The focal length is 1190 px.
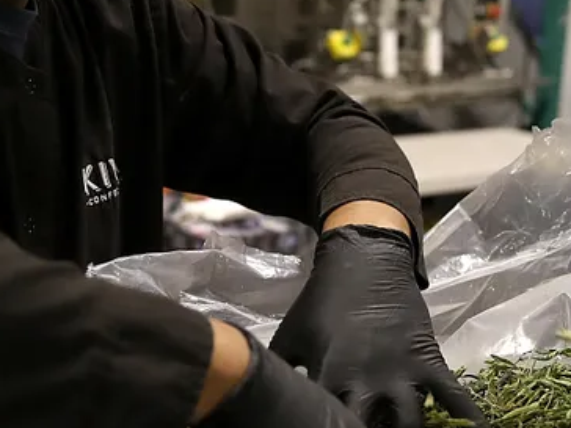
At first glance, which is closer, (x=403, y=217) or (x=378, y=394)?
(x=378, y=394)

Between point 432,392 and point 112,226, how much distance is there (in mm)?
394

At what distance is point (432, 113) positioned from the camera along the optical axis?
10.8 feet

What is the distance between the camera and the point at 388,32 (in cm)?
287

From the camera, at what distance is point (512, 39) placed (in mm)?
3289

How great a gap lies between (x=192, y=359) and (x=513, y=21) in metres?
2.77

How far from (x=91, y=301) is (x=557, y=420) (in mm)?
405

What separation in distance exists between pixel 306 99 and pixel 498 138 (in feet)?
6.24

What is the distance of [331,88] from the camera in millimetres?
1280

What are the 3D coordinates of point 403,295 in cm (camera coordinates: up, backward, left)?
(-7, -97, -10)

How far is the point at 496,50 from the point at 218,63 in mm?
2012

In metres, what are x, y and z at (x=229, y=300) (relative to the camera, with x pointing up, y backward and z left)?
(-0.08, -1.16, 0.05)

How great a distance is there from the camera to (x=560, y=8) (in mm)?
3118

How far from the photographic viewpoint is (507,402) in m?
0.95

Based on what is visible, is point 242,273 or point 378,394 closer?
point 378,394

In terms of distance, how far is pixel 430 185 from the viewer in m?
2.54

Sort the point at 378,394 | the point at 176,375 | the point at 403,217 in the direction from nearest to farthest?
the point at 176,375, the point at 378,394, the point at 403,217

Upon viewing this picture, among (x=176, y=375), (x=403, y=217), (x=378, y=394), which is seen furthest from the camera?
(x=403, y=217)

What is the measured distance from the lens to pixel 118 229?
3.93ft

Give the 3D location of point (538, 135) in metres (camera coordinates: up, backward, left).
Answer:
(0.08, -1.20, -0.26)

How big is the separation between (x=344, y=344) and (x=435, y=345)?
87 mm

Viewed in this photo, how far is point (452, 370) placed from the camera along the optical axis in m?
1.04
